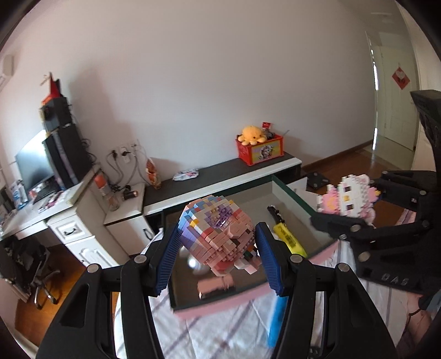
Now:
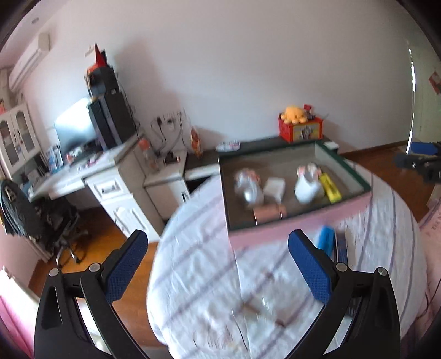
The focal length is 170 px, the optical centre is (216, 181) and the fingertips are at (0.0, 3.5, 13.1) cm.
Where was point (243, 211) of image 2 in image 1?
[190, 275]
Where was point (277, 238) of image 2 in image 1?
[229, 307]
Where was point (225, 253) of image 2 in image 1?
[177, 323]
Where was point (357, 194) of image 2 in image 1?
[321, 249]
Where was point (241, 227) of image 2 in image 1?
[184, 306]
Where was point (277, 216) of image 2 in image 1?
[223, 288]
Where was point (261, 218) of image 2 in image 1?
[206, 292]
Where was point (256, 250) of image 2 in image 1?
[209, 319]
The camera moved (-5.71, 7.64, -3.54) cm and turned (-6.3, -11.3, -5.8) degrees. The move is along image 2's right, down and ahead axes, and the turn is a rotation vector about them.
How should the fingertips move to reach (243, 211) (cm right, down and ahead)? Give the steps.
In image 1: (190, 275)
Lens distortion: too large to triangulate
Depth ≈ 32.6 cm
Right of the camera = (x - centre x) · depth / focal length = (243 - 216) · 32.6 / 170 = 5.2 cm
Down from the camera = (y - centre y) · depth / focal length = (211 - 181) · 32.6 / 170 = 5.8 cm
From the fingertips = (right, down, depth) - fingertips = (5.2, 5.8, 32.6) - (0.0, 3.5, 13.1) = (5.2, 2.3, 19.5) cm
Between the fingers? no
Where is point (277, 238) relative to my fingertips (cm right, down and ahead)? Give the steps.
In image 1: (229, 307)
Lens distortion: too large to triangulate
Depth ≈ 25.5 cm
Right of the camera ≈ 10.1 cm
Down from the camera ≈ 9.2 cm
From the fingertips = (right, down, depth) - fingertips = (10.1, 9.2, 25.5) - (0.0, 3.5, 13.1) = (10.1, 5.7, 12.4) cm
Between the fingers? no
